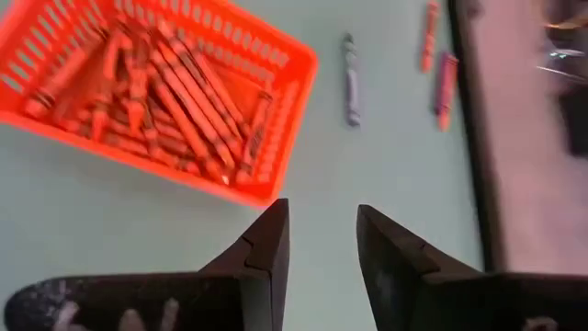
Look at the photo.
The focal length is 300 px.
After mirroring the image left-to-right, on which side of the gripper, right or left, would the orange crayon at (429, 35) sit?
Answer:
Left.
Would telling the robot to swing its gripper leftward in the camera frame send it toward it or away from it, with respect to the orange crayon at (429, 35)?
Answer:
Away from it.
